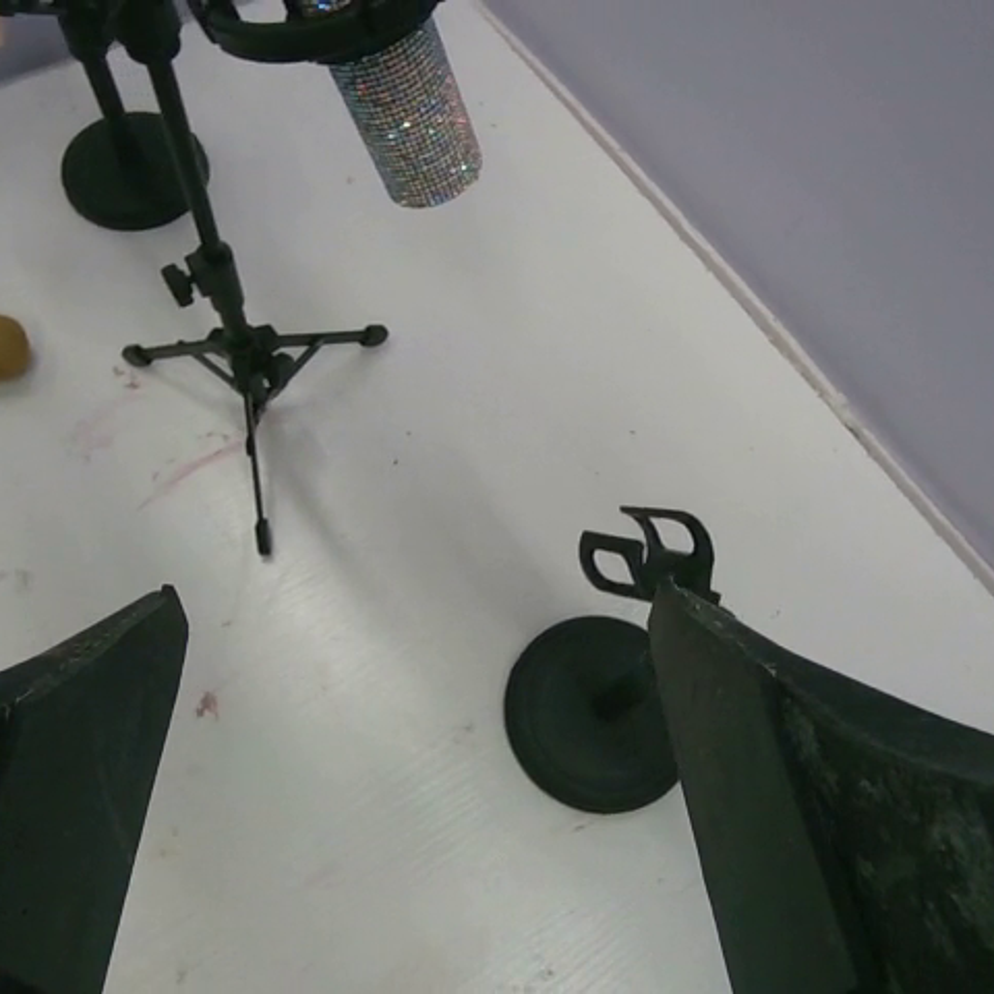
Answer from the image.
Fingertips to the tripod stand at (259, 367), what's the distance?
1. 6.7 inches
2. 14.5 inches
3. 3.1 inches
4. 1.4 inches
2.
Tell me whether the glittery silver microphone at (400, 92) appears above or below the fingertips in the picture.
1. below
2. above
2.
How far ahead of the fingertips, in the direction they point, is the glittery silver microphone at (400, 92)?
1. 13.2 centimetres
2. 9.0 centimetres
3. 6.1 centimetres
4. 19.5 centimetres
4.
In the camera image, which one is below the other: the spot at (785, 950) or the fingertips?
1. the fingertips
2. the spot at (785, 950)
2.
